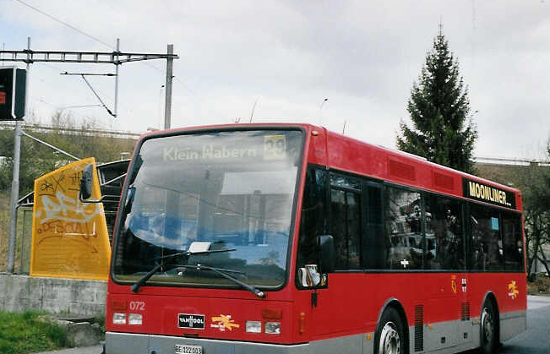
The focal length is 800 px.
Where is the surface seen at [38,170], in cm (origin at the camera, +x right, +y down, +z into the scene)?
(-1127, -32, 3803)

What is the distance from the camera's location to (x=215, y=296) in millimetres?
7944

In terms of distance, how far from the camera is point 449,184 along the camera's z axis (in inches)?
479

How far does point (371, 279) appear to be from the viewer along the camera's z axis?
30.4 ft

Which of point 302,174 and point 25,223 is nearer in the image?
point 302,174

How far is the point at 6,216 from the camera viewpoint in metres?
22.3

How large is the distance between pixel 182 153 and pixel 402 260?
3.29 meters

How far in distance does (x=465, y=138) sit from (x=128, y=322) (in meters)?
35.3

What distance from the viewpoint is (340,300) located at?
8489 mm

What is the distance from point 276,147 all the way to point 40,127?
3770 centimetres

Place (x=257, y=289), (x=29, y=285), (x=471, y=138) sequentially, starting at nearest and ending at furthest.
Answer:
(x=257, y=289)
(x=29, y=285)
(x=471, y=138)

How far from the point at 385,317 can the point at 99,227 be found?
268 inches

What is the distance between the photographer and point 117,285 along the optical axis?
849 cm

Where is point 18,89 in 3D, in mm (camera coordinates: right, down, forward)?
(-3005, -1018, 9348)

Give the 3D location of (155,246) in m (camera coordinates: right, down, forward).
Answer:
(-1.25, 0.73, 8.37)

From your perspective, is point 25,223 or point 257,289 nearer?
point 257,289

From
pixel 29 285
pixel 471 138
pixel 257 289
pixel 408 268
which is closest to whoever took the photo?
pixel 257 289

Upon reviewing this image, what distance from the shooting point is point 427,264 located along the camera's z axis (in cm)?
1098

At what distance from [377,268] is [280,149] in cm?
214

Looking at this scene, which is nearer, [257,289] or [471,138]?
[257,289]

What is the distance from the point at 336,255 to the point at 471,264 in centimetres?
483

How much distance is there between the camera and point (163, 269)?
8282 mm

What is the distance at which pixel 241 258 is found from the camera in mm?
7940
